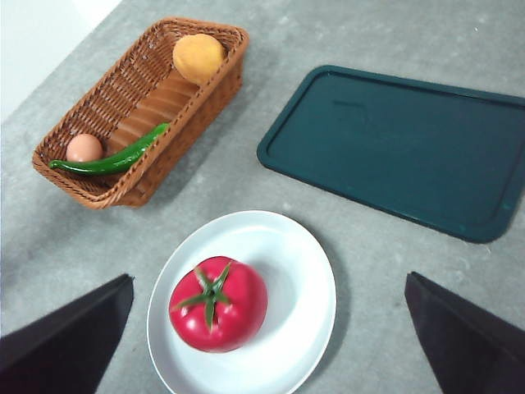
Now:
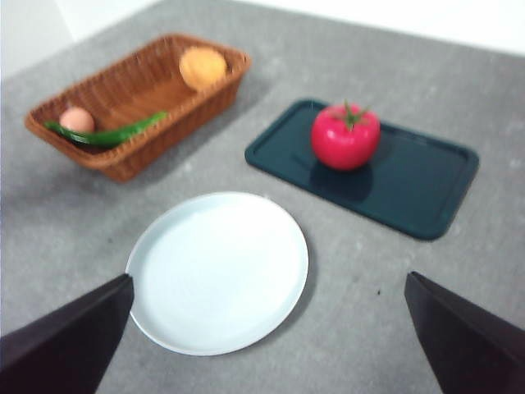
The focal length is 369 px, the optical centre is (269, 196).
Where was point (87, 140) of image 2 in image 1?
[93, 172]
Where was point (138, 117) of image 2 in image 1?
[145, 127]
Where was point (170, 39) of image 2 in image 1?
[161, 27]
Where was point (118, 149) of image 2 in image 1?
[118, 183]
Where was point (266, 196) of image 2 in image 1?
[284, 206]
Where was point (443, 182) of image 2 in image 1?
[502, 156]
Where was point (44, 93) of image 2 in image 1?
[57, 113]
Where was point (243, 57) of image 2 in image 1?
[238, 34]
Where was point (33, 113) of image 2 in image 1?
[37, 151]
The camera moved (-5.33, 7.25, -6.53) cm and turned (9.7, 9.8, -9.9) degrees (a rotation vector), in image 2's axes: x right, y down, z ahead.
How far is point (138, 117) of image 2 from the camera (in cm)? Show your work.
Match in image 1: (145, 127)
Lens distortion: small
Corrected for the turn = (145, 127) rotated by (-9.7, -9.8, 9.9) degrees = (83, 161)
Disparity in x = 83 - 138 = -55 px
Pixels from centre = 83 - 269 = -186 px
Depth = (focal length * move right - pixels from centre * move ahead) / disparity = (369 * (-5.33) - (-186) * (-6.53)) / (-55) = (-1966.77 - 1214.58) / (-55) = -3181.35 / (-55) = 57.8 cm
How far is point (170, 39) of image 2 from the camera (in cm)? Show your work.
Match in image 1: (161, 27)
Lens distortion: small
Corrected for the turn = (161, 27) rotated by (-9.7, -9.8, 9.9) degrees = (124, 69)
Disparity in x = 124 - 170 = -46 px
Pixels from centre = 124 - 269 = -145 px
Depth = (focal length * move right - pixels from centre * move ahead) / disparity = (369 * (-5.33) - (-145) * (-6.53)) / (-46) = (-1966.77 - 946.85) / (-46) = -2913.62 / (-46) = 63.3 cm
